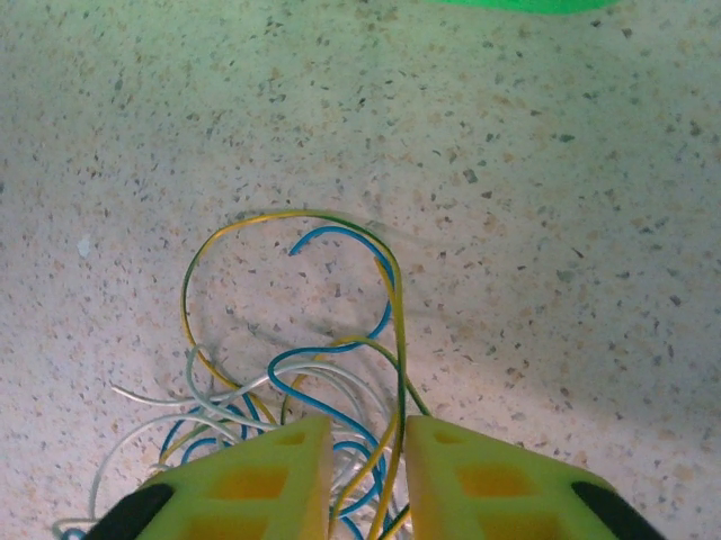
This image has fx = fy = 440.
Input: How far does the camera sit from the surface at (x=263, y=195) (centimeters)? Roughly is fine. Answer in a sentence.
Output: The depth of the surface at (x=263, y=195) is 16 cm.
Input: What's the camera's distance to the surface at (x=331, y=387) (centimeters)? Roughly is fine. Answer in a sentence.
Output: The estimated depth of the surface at (x=331, y=387) from the camera is 15 cm.
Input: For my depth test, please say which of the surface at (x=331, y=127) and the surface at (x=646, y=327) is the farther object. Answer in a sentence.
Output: For the surface at (x=331, y=127) versus the surface at (x=646, y=327), the deeper object is the surface at (x=331, y=127).
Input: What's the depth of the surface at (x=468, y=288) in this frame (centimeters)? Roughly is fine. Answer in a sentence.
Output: The distance from the camera to the surface at (x=468, y=288) is 13 cm.
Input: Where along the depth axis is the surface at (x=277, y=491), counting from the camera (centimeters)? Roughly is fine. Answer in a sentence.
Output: The range from the camera to the surface at (x=277, y=491) is 7 cm.
